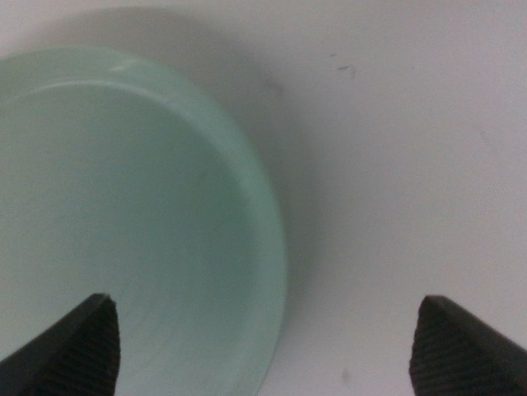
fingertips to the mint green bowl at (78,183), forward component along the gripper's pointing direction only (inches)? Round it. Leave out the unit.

4

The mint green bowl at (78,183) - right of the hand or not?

nope

